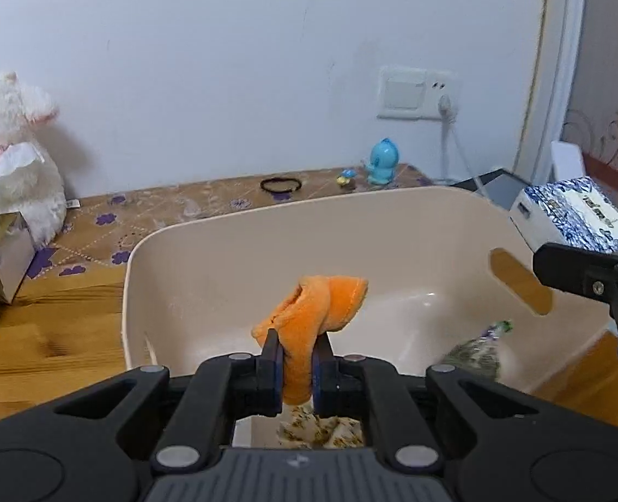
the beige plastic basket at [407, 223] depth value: 35.7 centimeters
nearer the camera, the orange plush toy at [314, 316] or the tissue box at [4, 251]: the orange plush toy
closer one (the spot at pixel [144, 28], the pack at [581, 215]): the pack at [581, 215]
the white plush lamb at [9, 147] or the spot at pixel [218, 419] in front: the spot at pixel [218, 419]
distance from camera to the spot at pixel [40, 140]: 47.8 centimeters
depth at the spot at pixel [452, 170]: 79.3 centimeters
